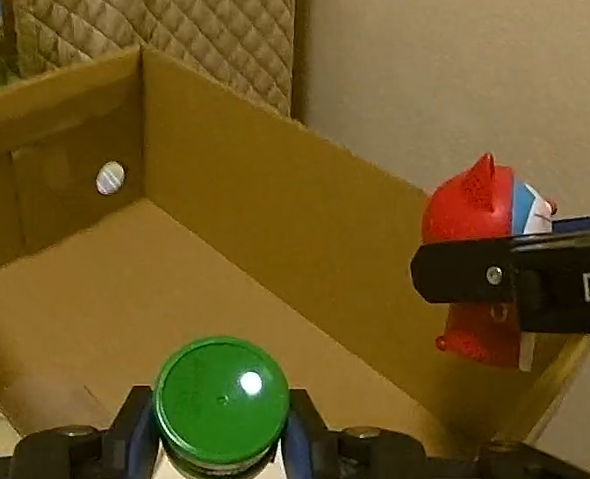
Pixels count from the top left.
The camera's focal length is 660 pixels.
Q: Depth estimate for the green-capped bottle seen at (221, 405), please.
Options: 353 mm | 221 mm | 562 mm | 139 mm
A: 139 mm
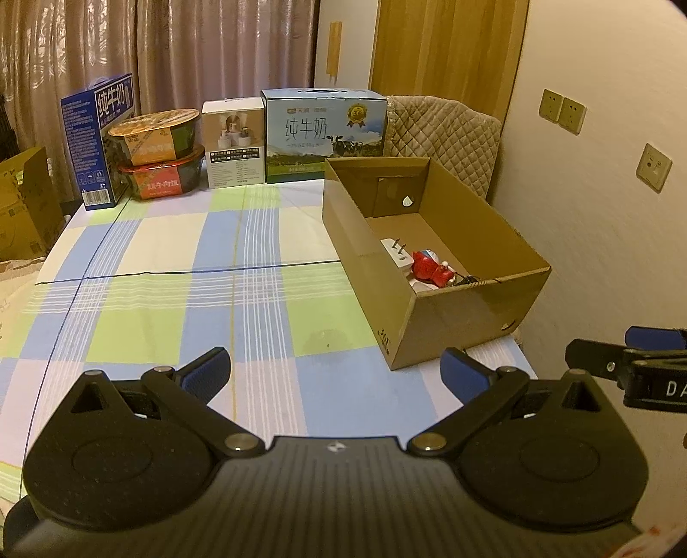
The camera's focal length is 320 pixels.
Q: Depth estimate for the blue milk carton seen at (101, 137), please.
Options: 494 mm | 963 mm | 1876 mm
A: 494 mm
